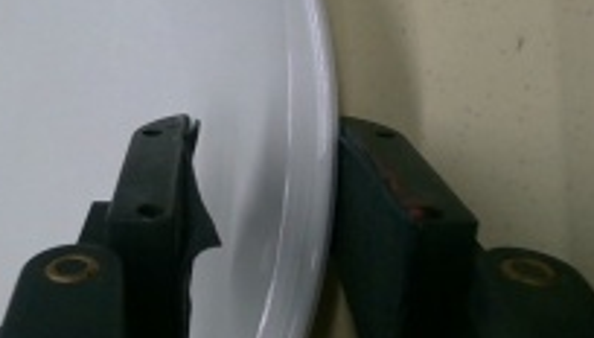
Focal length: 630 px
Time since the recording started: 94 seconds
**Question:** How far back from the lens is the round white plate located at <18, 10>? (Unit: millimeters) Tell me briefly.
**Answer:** The depth of the round white plate located at <18, 10> is 189 mm.

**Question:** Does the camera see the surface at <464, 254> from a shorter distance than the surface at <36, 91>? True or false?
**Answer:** true

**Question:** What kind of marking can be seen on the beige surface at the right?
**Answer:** Small dark specks

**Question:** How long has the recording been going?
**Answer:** The recording has been going for 94 seconds.

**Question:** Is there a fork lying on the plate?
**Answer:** No, there isn't.

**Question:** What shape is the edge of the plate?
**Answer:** Curved, like part of a circle

